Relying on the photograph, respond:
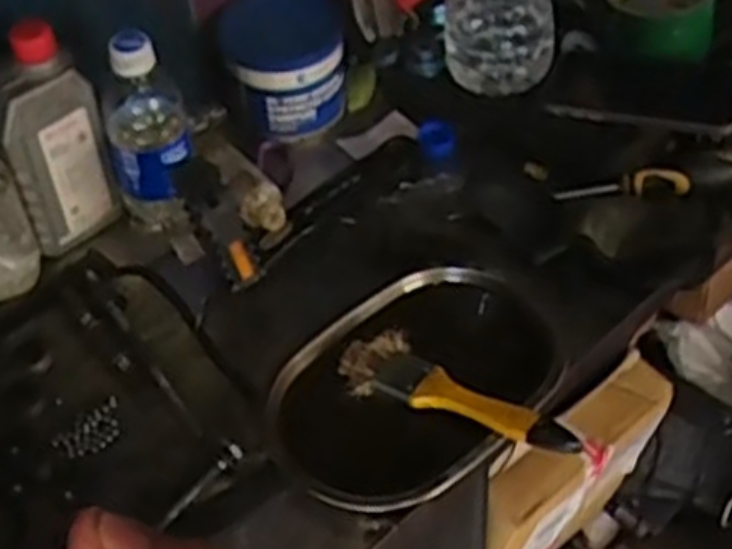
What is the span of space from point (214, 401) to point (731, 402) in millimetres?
782

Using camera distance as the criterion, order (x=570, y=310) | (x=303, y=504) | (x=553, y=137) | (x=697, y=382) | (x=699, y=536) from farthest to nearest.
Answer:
(x=699, y=536)
(x=697, y=382)
(x=553, y=137)
(x=570, y=310)
(x=303, y=504)

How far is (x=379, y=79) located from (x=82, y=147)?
266 mm

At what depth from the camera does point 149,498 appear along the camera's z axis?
26.32 inches

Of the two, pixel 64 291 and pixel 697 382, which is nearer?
pixel 64 291

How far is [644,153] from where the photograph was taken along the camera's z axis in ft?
2.678

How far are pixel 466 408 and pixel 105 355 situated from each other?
0.267 meters

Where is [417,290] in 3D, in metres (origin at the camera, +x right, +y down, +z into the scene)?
(0.037, 0.012, 0.757)

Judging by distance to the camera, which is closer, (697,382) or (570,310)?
(570,310)

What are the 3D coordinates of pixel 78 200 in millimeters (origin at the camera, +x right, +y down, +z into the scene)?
(-225, -57, 813)

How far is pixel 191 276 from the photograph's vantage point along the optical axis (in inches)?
32.09

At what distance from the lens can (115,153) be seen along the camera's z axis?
80.4 centimetres

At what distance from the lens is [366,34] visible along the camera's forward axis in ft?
3.010

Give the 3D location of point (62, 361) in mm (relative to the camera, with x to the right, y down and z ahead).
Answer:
(-222, 64, 760)

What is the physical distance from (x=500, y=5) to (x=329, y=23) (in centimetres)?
15.4

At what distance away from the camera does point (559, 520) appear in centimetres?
112.5

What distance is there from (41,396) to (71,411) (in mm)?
24

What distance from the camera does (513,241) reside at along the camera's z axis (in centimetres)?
79.1

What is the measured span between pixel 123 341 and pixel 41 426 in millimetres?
86

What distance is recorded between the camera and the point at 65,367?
0.757 metres

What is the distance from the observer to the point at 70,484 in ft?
2.208

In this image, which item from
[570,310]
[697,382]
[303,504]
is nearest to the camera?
[303,504]

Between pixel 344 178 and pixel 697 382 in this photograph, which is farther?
pixel 697 382
